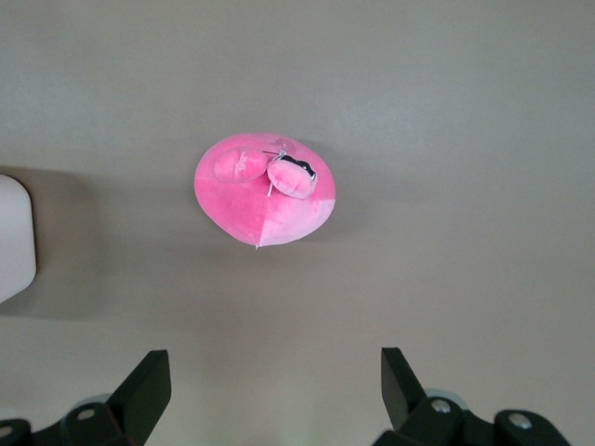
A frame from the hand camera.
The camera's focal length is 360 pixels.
Question: Robot self-check: advance 140 mm in gripper direction; still short of the pink toy? Reply YES or NO.
Answer: YES

Question: What horizontal-and-vertical displacement aligns the gripper with the pink toy? A rough figure will do.
Answer: Left: 27 mm and up: 74 mm

